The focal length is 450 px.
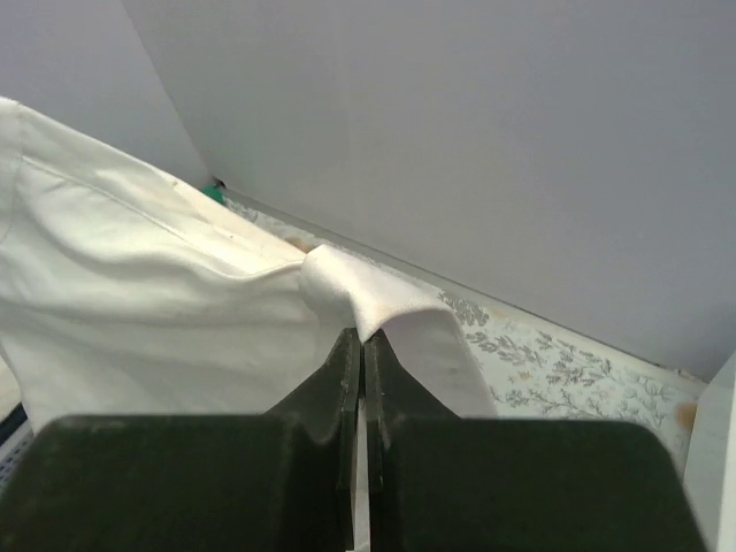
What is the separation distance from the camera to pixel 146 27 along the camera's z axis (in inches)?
26.66

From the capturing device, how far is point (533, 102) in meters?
0.436

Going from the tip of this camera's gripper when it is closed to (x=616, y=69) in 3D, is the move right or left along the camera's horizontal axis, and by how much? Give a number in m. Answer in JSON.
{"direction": "right", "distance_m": 0.211}

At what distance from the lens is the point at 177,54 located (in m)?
0.684

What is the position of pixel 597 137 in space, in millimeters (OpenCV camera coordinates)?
(217, -136, 425)

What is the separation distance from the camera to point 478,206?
0.566 m

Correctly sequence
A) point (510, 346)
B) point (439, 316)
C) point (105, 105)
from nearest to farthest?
point (439, 316) → point (510, 346) → point (105, 105)

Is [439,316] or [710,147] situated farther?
[710,147]

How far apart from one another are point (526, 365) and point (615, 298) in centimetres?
13.7

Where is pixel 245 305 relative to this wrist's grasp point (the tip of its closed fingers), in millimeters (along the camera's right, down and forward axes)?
(-46, -10, 26)

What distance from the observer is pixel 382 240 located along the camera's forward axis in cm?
73.2

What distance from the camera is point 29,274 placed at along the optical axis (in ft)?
0.653

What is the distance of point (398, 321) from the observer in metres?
0.150

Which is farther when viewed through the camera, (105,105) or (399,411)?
(105,105)

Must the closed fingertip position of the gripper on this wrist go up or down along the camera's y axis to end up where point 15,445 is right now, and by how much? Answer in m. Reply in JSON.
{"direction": "down", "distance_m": 0.167}

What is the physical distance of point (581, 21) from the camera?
366 millimetres

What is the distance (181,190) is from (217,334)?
2.50 inches

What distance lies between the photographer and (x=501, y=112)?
18.16 inches

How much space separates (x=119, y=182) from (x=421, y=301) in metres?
0.138

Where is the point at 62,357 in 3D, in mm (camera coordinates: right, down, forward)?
(-151, 37, 220)

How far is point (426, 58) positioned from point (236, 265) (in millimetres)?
385

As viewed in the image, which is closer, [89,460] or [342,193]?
[89,460]

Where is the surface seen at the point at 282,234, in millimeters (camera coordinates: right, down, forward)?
(-150, -82, 791)

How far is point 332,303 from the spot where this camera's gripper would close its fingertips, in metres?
0.016

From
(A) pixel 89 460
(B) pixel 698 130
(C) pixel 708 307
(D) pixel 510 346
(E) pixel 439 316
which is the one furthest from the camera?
(D) pixel 510 346

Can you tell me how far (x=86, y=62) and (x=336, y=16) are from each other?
41.1 centimetres

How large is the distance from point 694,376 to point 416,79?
497 mm
